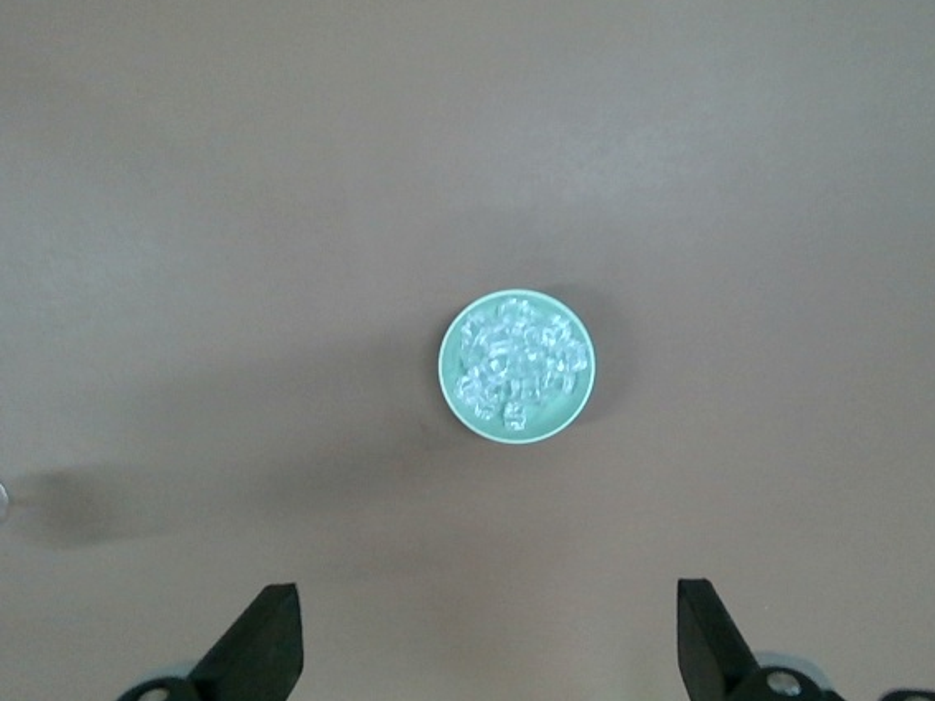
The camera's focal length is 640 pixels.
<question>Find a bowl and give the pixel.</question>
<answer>451,375</answer>
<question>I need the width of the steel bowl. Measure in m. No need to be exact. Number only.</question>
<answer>Not in this picture</answer>
